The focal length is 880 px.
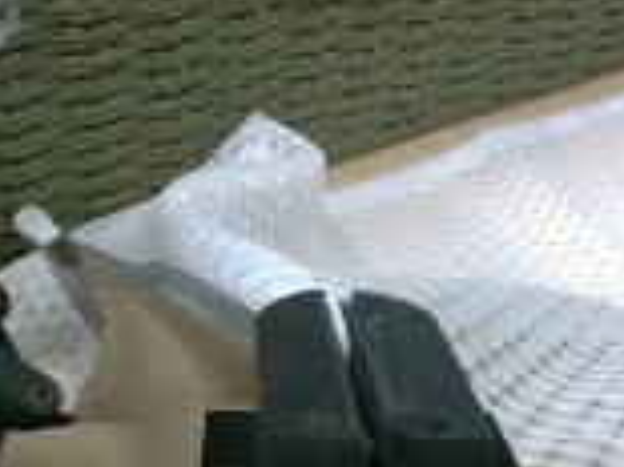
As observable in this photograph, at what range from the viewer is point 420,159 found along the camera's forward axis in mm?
366

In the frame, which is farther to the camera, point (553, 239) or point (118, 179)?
point (553, 239)

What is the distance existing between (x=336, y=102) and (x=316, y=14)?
43mm

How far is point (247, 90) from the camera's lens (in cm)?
30.1

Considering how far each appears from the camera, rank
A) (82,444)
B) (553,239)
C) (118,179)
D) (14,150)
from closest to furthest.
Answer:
(82,444) → (14,150) → (118,179) → (553,239)

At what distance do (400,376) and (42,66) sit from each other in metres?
0.194

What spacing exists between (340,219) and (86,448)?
0.602 ft

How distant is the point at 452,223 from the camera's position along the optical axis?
1.109ft

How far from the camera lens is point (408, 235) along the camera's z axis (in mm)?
331

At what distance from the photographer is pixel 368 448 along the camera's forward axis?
81 millimetres

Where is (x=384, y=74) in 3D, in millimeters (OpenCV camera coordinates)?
(26, -59, 335)

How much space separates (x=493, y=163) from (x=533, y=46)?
52mm

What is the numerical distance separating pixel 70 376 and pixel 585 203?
8.31 inches

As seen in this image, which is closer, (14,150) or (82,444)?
(82,444)

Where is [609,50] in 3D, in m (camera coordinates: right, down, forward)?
(0.132, -0.081, 0.407)

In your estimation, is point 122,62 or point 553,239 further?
point 553,239

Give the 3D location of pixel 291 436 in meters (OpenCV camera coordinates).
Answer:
(-0.002, 0.018, 0.077)

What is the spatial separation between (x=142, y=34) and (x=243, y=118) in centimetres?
5.8

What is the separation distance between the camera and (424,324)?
0.343 ft

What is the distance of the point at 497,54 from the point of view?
1.194ft

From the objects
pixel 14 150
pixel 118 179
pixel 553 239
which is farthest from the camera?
pixel 553 239

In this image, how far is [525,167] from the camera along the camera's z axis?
0.366 m

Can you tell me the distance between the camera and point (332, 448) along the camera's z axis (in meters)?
0.077
